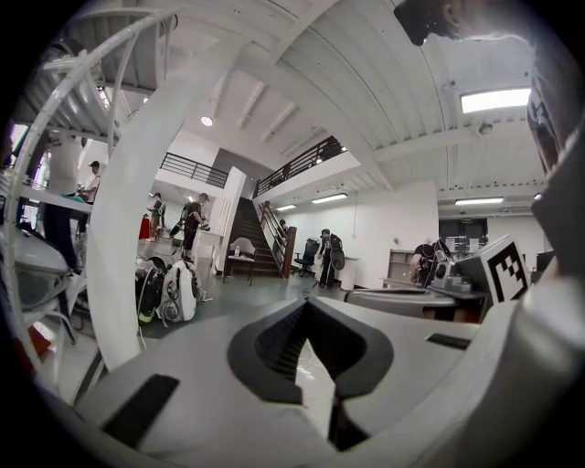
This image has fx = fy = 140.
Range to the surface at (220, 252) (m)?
approx. 2.24 metres

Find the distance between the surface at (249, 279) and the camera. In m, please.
approx. 2.34 metres

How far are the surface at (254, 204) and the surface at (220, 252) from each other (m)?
approx. 3.39 metres

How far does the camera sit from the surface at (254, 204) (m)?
approx. 5.28 metres

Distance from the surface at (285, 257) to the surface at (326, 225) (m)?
approx. 1.57 metres

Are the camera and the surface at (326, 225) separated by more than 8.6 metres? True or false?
false

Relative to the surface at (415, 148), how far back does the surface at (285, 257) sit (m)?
approx. 1.61 metres

